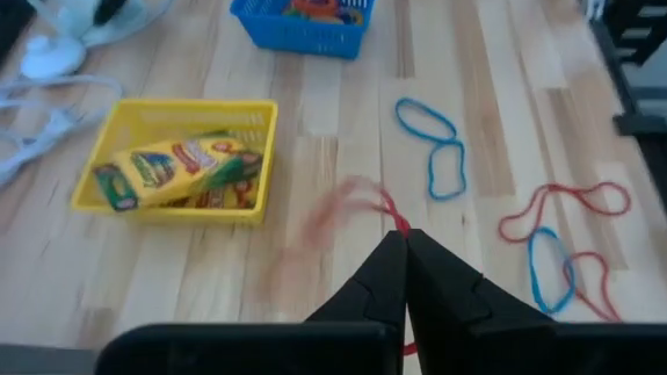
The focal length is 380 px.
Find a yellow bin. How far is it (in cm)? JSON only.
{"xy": [145, 121], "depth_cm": 36.3}
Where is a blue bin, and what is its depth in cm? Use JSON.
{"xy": [284, 33], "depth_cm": 42.4}
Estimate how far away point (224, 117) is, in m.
0.357
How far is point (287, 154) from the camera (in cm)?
38.7
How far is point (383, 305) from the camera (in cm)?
6.3
